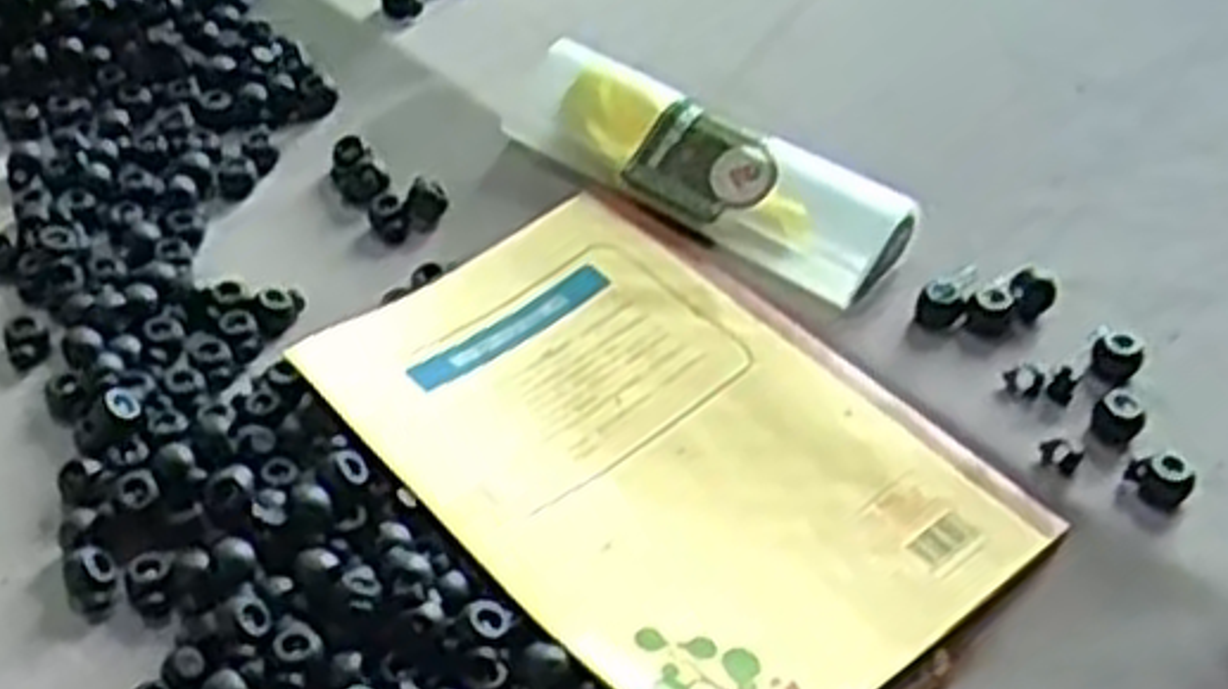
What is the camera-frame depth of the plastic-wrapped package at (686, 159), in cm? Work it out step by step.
Edge pixels: (526, 80), (893, 266)
True size across the line of sight: about 14.6 cm
Size in the image = sqrt((893 - 526)^2 + (266 - 80)^2) = 411 px
Focal length: about 1570 px
Distance = focal length * true size / size in the image = 1570 * 14.6 / 411 = 55.8 cm
